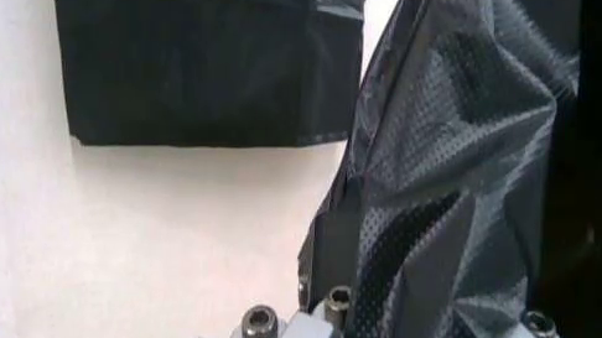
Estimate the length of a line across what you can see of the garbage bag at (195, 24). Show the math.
Physical span: about 30.3 cm
Edges: (58, 24), (362, 24)
Span in pixels = 362 - 58 = 304 px
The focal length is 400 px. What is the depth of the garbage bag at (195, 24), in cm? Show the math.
Distance from the camera = focal length * physical span / span in pixels = 400 * 30.3 / 304 = 39.9 cm
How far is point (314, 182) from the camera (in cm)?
55.8
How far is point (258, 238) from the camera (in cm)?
54.1
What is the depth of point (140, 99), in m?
0.378
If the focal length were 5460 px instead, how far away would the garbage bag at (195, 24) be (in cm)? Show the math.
Distance from the camera = focal length * physical span / span in pixels = 5460 * 30.3 / 304 = 544.2 cm
